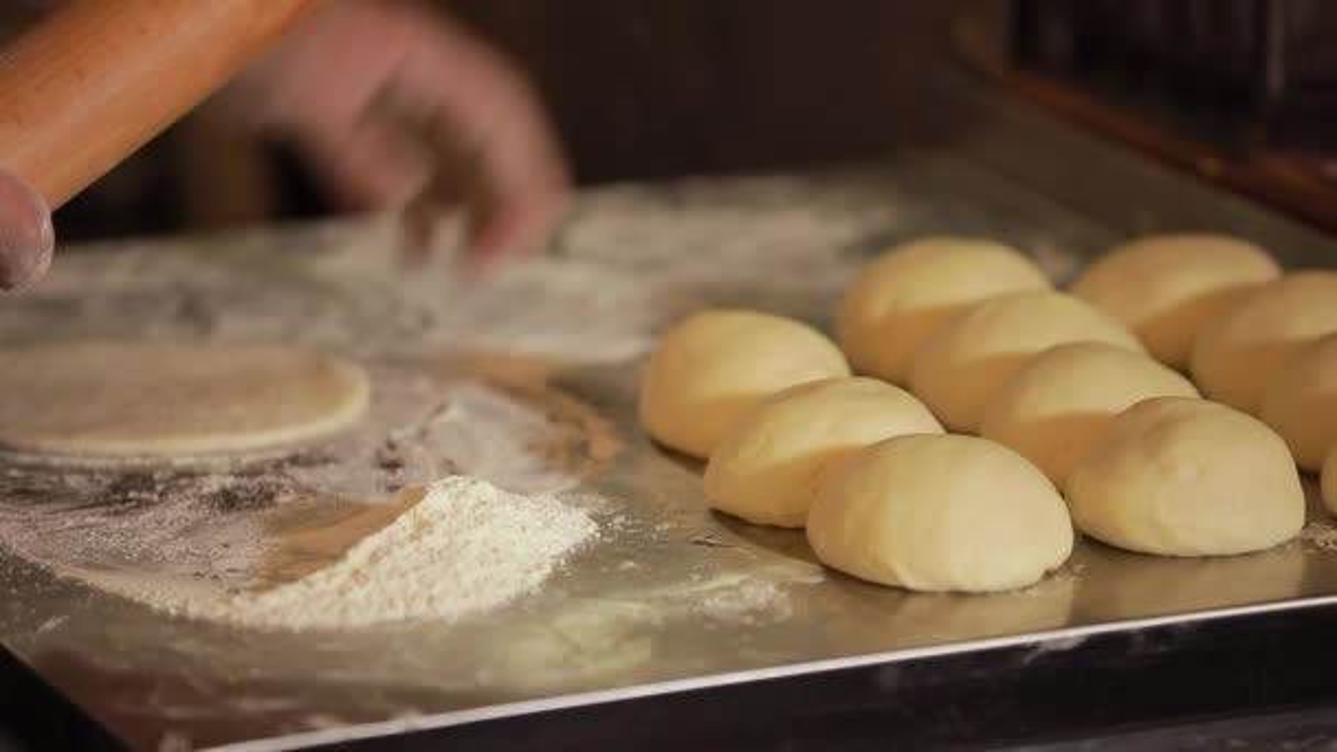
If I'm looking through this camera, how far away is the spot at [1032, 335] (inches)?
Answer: The camera is 40.1 inches from the spot at [1032, 335].
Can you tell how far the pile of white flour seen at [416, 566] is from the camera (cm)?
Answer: Somewhere near 88.5 centimetres.
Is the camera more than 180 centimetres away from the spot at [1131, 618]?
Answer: No.
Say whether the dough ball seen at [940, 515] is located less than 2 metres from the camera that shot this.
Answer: Yes.
